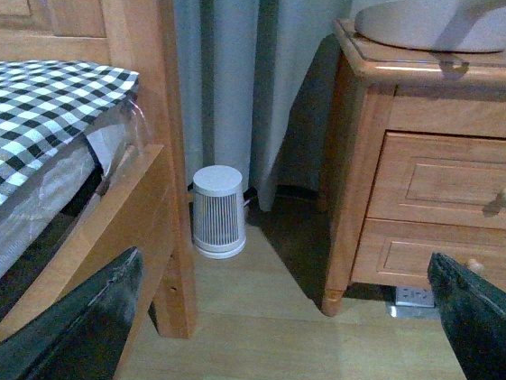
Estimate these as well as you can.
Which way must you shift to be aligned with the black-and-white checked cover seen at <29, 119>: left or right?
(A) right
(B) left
B

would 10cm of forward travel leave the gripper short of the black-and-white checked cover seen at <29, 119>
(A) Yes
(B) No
A

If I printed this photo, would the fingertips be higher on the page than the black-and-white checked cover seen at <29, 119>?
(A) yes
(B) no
B

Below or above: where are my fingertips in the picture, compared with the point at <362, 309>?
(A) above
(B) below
A

